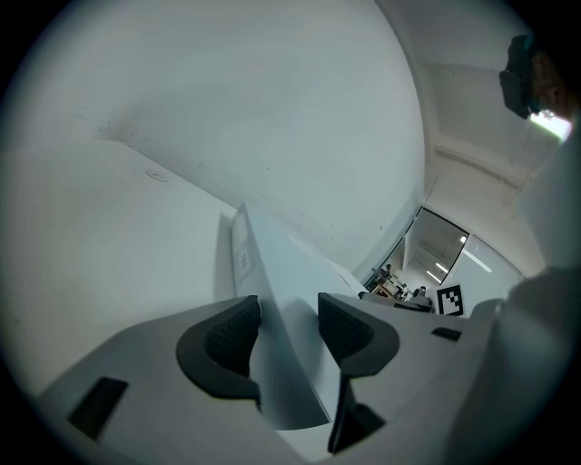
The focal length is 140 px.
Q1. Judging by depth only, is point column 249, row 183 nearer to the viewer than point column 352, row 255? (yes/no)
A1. yes

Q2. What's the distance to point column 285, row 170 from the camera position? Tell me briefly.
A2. Somewhere near 0.54 metres.

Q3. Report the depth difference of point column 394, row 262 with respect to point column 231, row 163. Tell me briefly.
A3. 3.95 metres more distance.

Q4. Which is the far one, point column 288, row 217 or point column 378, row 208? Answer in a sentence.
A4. My answer is point column 378, row 208.

